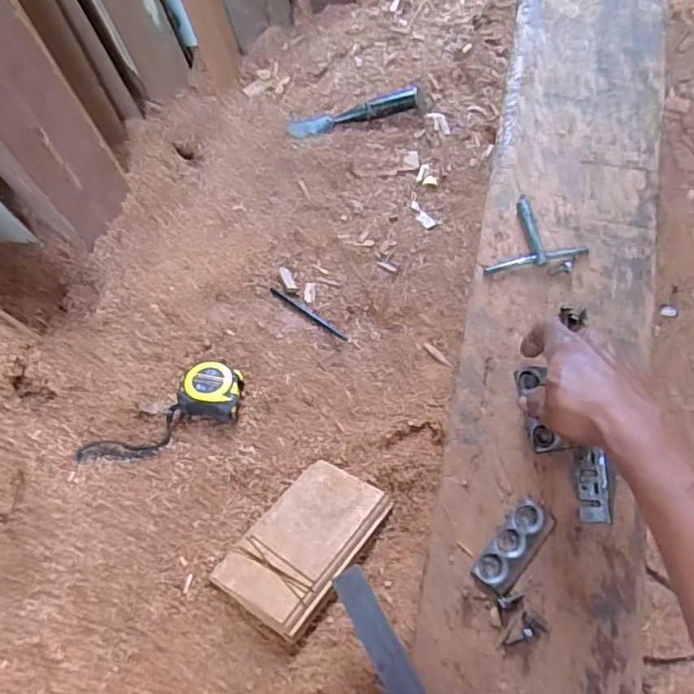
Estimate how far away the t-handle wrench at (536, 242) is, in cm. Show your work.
Edges: (519, 198), (586, 254)
Real size across the view: about 9.0 cm
Apparent size = sqrt((586 - 519)^2 + (254 - 198)^2) = 87 px
Focal length: about 590 px
Distance = focal length * real size / apparent size = 590 * 9.0 / 87 = 61.0 cm
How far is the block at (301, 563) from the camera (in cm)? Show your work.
Edges: (355, 476), (250, 614)
Real size across the view: about 17.1 cm
Apparent size = sqrt((355 - 250)^2 + (614 - 476)^2) = 173 px
Distance = focal length * real size / apparent size = 590 * 17.1 / 173 = 58.3 cm
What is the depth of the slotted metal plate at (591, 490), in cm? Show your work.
Edges: (591, 447), (594, 523)
Real size across the view: about 6.5 cm
Apparent size = sqrt((594 - 591)^2 + (523 - 447)^2) = 76 px
Distance = focal length * real size / apparent size = 590 * 6.5 / 76 = 50.5 cm
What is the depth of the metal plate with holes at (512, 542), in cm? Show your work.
Edges: (541, 505), (483, 590)
Real size across the view: about 8.7 cm
Apparent size = sqrt((541 - 483)^2 + (590 - 505)^2) = 103 px
Distance = focal length * real size / apparent size = 590 * 8.7 / 103 = 49.8 cm
